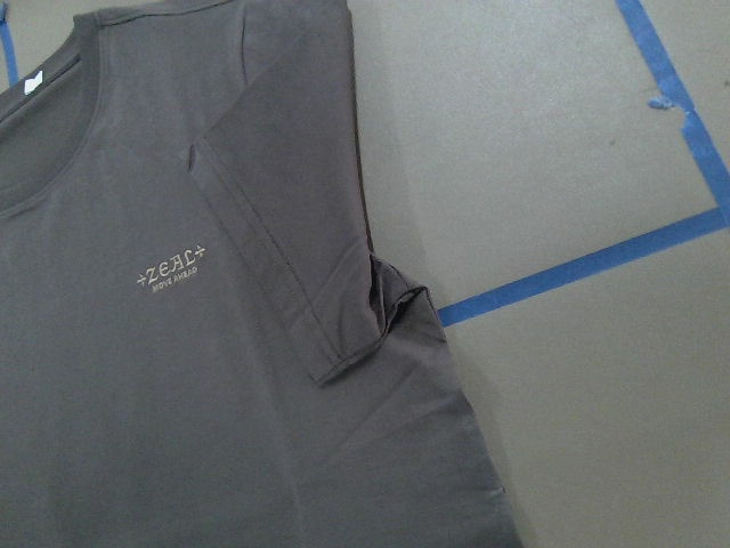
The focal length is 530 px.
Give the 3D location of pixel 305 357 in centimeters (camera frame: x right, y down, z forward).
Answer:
(-3.4, 4.7, 29.1)

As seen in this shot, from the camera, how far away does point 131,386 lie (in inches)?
13.01

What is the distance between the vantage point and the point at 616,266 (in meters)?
0.250

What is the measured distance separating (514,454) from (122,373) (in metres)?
0.241

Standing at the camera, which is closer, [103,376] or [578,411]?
[578,411]

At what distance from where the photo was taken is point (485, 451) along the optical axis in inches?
10.11

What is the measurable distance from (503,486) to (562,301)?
0.094 meters

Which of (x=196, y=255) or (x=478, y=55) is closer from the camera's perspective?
(x=478, y=55)

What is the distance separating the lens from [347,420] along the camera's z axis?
281 mm

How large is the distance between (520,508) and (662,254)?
0.137 meters

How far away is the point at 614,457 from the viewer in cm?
24.0

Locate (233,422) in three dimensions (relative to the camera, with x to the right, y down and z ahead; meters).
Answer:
(-0.077, 0.087, 0.303)

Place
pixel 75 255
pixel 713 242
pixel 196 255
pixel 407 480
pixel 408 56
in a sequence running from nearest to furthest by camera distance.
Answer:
1. pixel 713 242
2. pixel 407 480
3. pixel 408 56
4. pixel 196 255
5. pixel 75 255

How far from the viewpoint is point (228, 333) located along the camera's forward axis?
0.313 meters

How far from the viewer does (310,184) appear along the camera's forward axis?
30.8 cm

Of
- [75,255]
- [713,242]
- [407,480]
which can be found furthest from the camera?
[75,255]

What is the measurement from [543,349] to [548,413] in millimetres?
30

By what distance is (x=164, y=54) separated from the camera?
14.12 inches

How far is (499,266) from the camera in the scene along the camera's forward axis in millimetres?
268

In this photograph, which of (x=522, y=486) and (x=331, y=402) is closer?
(x=522, y=486)

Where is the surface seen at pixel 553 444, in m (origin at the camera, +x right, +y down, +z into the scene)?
(0.088, 0.081, 0.249)

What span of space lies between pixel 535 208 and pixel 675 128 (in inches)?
2.87

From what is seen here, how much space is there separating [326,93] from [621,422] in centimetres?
23.5
